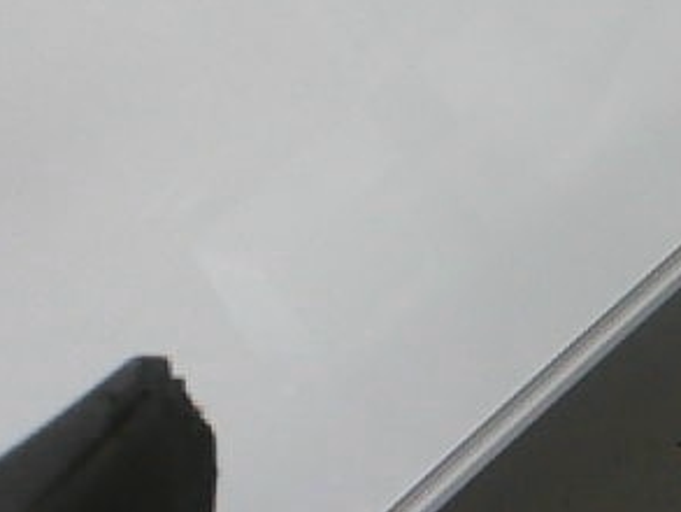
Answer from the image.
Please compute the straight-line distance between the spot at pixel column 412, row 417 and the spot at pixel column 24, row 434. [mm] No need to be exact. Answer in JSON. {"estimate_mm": 143}
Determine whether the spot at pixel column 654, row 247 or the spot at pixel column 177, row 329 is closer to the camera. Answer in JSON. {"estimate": "spot at pixel column 177, row 329"}
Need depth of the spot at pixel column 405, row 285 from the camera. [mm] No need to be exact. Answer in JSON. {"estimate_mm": 415}
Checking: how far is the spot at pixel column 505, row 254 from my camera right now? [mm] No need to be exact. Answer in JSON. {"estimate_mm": 429}
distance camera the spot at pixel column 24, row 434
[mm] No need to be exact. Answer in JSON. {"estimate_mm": 376}
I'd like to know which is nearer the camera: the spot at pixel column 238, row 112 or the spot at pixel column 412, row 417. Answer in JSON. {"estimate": "spot at pixel column 238, row 112"}
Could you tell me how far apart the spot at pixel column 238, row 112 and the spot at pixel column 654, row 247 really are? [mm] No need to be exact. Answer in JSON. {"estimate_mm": 197}
